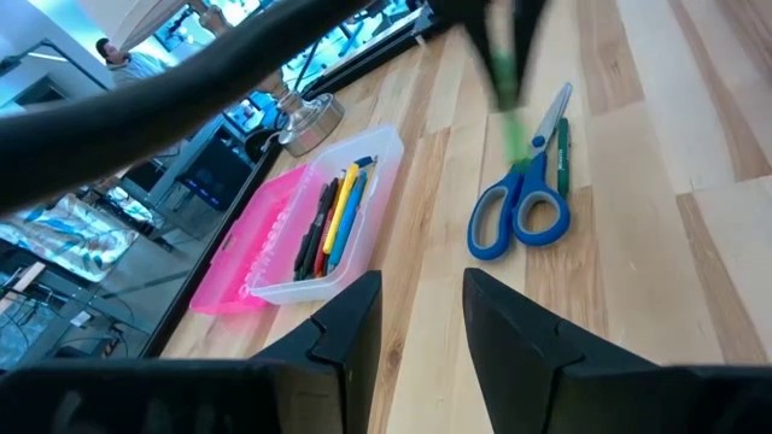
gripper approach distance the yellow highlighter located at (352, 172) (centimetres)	36.2
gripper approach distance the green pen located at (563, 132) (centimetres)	22.6
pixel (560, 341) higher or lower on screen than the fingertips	lower
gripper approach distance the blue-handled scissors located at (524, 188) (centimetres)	19.1
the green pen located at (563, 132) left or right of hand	right
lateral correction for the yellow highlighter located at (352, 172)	left
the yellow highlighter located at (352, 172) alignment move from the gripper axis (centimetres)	5.4 left / 4.9 down
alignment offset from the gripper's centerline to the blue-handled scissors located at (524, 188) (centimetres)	9.2 right / 2.2 down
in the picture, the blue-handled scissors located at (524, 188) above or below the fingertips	above
